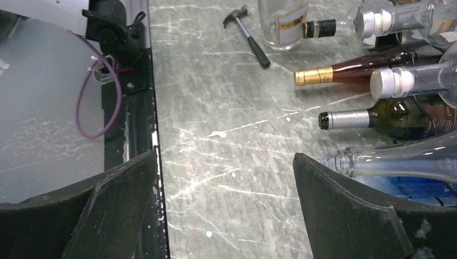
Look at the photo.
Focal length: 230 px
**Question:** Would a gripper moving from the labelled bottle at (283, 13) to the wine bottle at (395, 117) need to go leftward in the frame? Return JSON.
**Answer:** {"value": "no"}

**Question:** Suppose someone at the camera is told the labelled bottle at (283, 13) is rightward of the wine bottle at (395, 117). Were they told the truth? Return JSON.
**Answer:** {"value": "no"}

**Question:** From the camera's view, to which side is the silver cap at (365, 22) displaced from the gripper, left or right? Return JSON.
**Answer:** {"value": "right"}

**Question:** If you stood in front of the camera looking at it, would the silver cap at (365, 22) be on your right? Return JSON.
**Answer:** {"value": "no"}

